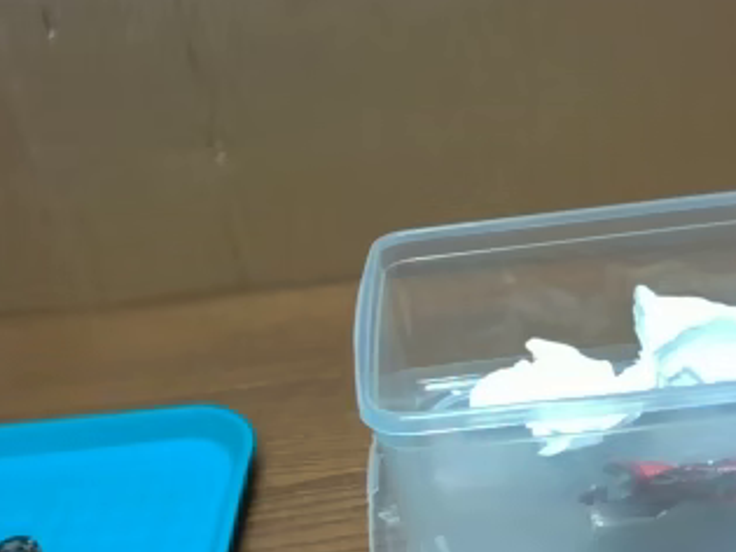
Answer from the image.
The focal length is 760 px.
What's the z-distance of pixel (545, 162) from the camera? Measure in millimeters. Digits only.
595
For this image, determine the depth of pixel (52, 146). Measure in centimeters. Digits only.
61.0
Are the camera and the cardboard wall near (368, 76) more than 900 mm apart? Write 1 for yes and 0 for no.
0
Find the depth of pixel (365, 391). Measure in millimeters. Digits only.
290
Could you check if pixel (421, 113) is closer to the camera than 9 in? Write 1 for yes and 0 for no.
0
